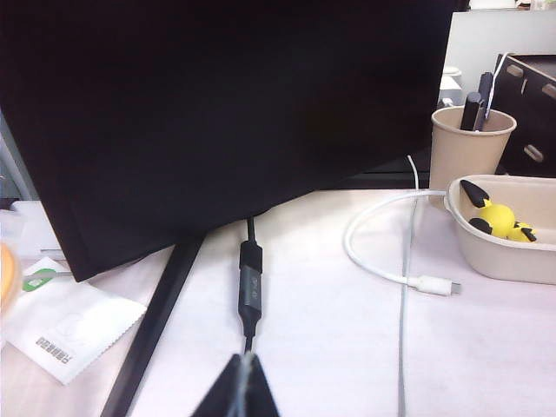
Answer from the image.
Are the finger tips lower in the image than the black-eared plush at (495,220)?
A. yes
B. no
A. yes
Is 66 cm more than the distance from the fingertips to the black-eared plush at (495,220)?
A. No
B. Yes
B. Yes
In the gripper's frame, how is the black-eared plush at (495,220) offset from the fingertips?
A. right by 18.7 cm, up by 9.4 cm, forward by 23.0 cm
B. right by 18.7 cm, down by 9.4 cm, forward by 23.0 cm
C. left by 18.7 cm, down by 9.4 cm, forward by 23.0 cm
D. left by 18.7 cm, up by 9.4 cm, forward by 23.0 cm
B. right by 18.7 cm, down by 9.4 cm, forward by 23.0 cm
